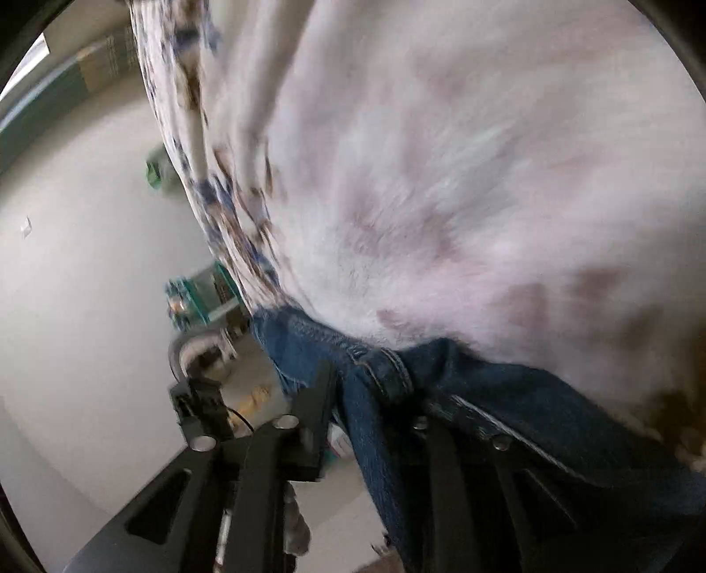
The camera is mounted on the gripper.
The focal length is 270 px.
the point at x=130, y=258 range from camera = 4.1 ft
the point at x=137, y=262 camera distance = 4.2 ft
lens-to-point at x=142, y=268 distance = 4.3 ft
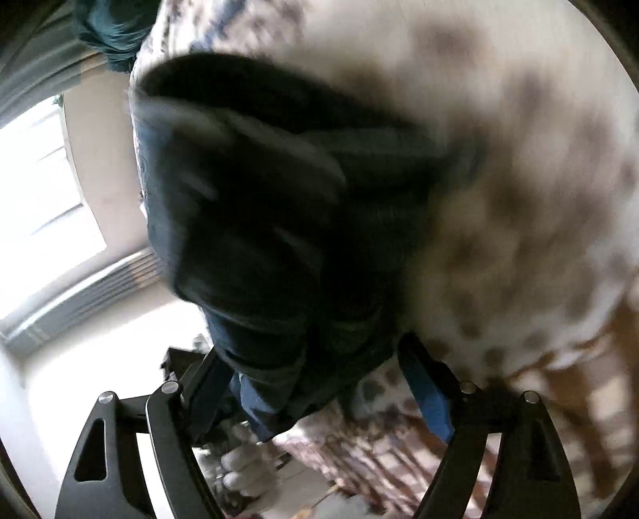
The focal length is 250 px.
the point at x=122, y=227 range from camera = 4.1 ft
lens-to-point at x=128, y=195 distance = 3.8 ft
